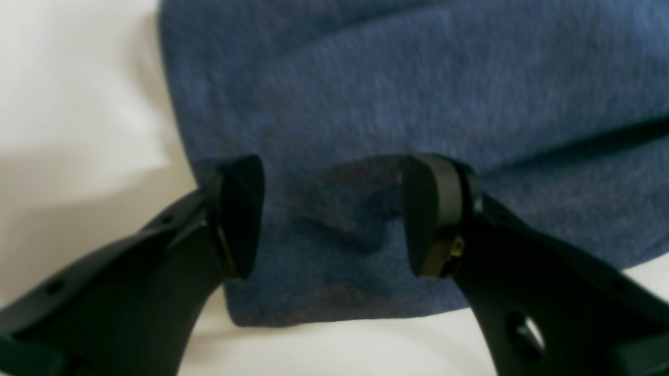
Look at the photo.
(1) Which is the more faraway one, point (577, 331) or point (393, 106)?
Solution: point (393, 106)
(2) From this vantage point, how far off is the cloth @ (421, 92)? Answer in millimetres.
Solution: 111 mm
(3) Give me the depth of point (175, 272). Answer in millimetres.
Solution: 73 mm
(4) Out of point (370, 336) and point (245, 50), which is closer in?
Solution: point (245, 50)
(5) Please determine how far apart point (245, 50) and the cloth @ (421, 92) are. Answer in millimetres.
Solution: 75 mm
